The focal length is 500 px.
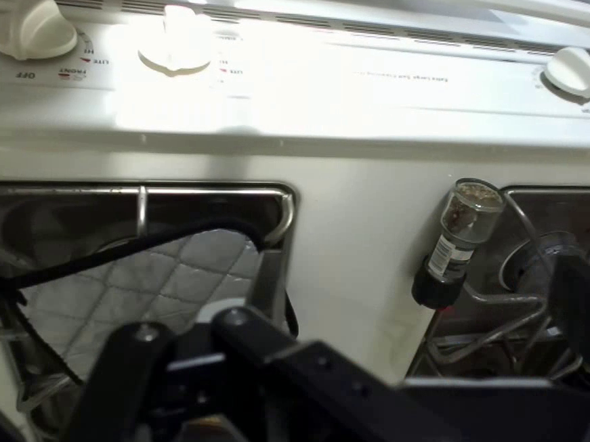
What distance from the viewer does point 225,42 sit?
0.369 metres

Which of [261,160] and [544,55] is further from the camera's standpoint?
[544,55]

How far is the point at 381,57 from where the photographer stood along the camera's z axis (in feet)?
1.314

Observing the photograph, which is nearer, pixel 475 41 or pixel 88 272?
pixel 88 272

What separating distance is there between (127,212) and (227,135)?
8.6 centimetres

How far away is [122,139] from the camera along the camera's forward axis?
30.4cm

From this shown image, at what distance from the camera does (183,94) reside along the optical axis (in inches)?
12.76

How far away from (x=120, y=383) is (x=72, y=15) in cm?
33.5

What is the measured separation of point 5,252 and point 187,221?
115 millimetres

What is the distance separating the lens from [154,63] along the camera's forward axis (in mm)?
329

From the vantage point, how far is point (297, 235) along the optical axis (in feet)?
1.275

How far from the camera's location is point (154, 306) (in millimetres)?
350

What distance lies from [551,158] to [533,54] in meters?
0.125

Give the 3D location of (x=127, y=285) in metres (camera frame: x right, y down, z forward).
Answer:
(-0.110, 0.043, 0.333)

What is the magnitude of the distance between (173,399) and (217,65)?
0.282m

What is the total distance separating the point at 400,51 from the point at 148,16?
0.656 feet

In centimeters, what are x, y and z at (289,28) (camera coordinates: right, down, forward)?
(-0.4, -15.6, 40.1)

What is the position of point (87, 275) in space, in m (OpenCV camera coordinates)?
(-0.131, 0.035, 0.322)

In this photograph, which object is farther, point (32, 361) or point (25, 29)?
point (32, 361)

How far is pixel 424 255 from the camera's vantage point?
431mm

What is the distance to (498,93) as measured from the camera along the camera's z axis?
1.314 feet
